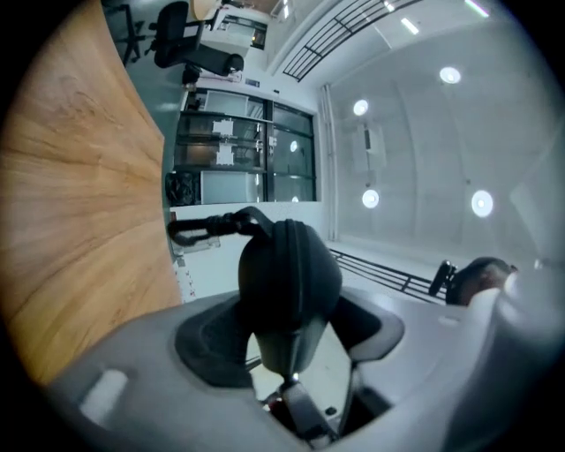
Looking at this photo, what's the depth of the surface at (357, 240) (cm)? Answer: Roughly 361.6 cm
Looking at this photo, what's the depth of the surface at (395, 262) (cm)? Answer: Roughly 237.2 cm
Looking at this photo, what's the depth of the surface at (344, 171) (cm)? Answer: Roughly 381.1 cm
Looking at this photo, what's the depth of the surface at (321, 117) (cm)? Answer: Roughly 358.4 cm
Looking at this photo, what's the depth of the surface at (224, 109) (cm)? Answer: Roughly 259.8 cm
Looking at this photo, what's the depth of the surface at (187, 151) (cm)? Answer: Roughly 248.1 cm
